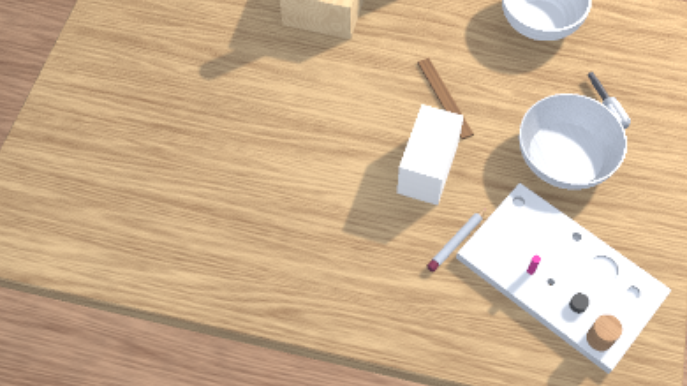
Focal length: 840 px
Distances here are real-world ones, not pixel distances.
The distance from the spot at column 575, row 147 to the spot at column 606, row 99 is 7.1cm.
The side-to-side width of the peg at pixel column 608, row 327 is 2.7cm.
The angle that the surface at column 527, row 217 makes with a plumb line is 90°.
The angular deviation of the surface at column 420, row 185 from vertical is 0°.
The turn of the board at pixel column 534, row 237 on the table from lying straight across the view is 41°.
